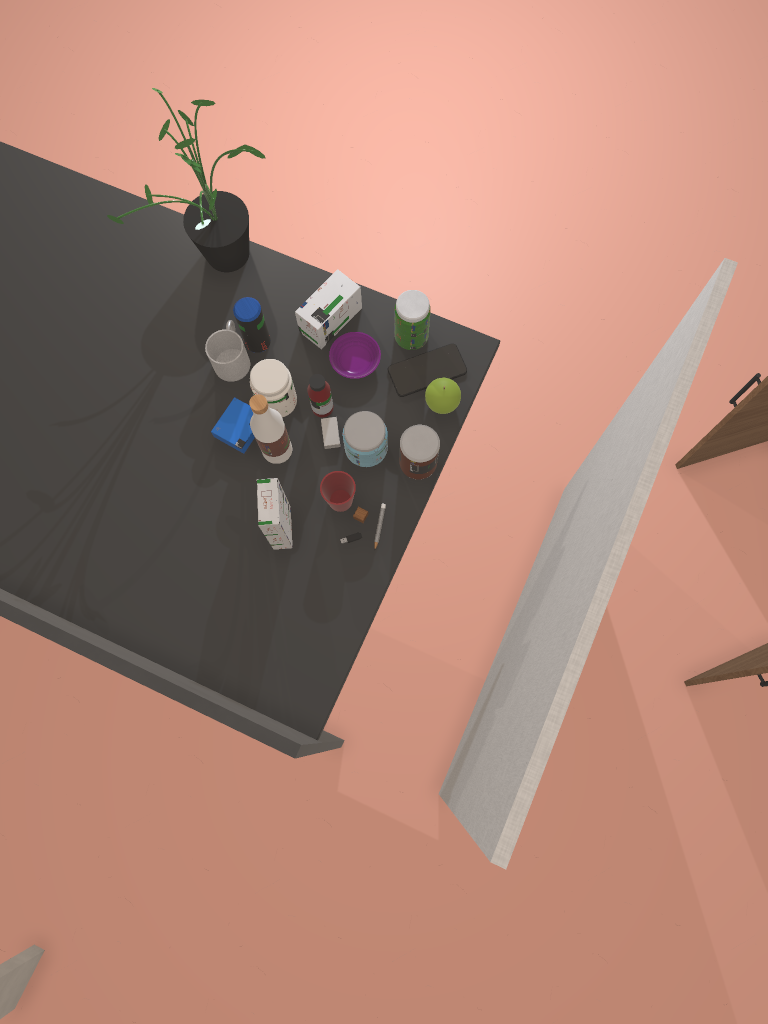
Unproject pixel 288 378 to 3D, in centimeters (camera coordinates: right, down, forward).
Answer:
(-17.9, -25.1, 149.0)

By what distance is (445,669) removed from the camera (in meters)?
2.12

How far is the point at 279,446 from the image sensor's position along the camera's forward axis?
1.49m

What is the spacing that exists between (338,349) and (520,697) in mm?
777

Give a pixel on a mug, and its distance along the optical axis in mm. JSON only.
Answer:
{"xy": [227, 351], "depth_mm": 1628}

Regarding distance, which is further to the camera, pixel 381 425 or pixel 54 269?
pixel 54 269

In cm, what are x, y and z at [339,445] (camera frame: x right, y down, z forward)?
(-8.8, -13.1, 156.3)

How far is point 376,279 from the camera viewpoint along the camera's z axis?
8.015 ft

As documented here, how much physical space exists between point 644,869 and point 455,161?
2146mm

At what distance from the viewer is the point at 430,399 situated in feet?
5.06

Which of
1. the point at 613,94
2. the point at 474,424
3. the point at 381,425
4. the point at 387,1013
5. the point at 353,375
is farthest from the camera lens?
the point at 613,94

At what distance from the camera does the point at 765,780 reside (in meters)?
2.04

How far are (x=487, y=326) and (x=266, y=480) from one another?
1.26 metres

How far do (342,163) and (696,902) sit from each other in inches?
92.77

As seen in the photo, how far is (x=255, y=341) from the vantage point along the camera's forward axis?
62.21 inches

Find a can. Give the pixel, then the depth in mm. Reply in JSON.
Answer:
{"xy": [419, 451], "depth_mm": 1451}

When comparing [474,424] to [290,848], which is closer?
[290,848]

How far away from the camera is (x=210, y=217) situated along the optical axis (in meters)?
1.58

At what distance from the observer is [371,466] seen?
155.4cm
